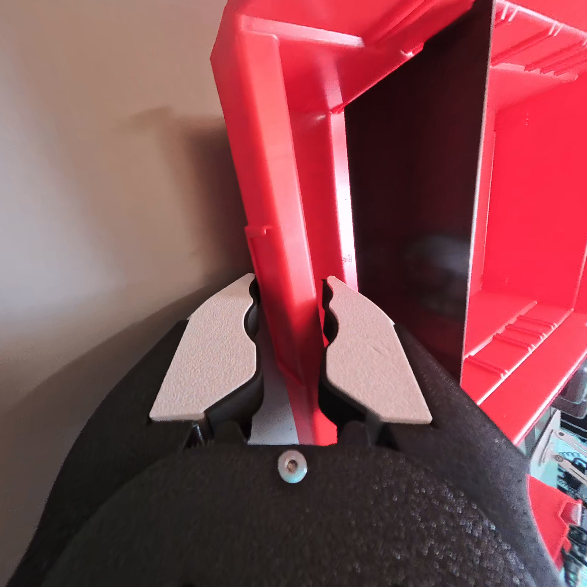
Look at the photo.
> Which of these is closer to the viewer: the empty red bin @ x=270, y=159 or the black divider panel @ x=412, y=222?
The empty red bin
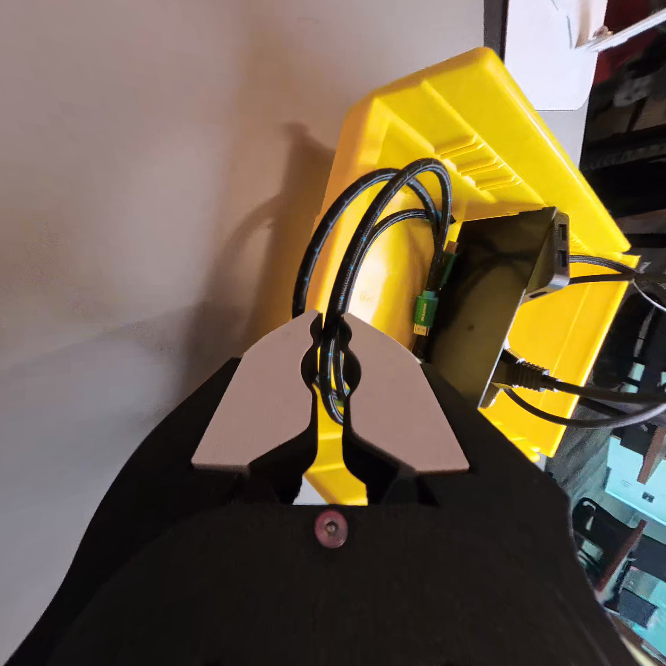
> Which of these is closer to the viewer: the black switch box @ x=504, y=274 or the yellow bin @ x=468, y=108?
The yellow bin
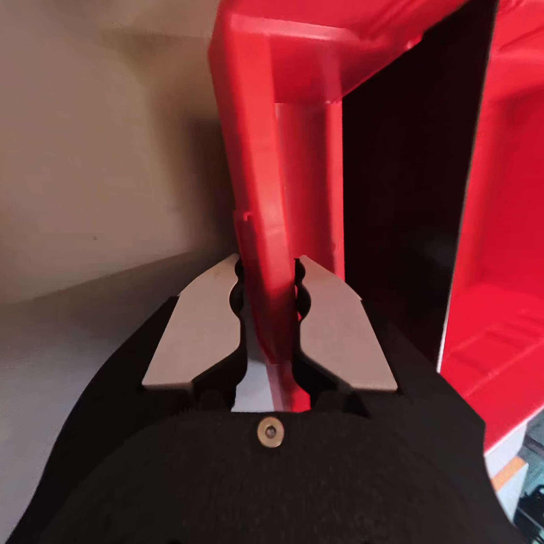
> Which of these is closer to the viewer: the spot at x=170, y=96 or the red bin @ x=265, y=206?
The red bin @ x=265, y=206
